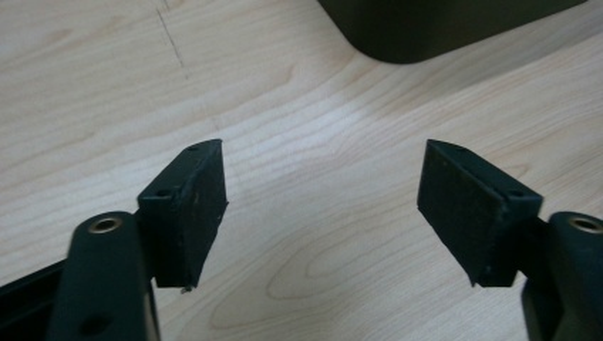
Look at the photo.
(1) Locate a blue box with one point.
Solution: not in frame
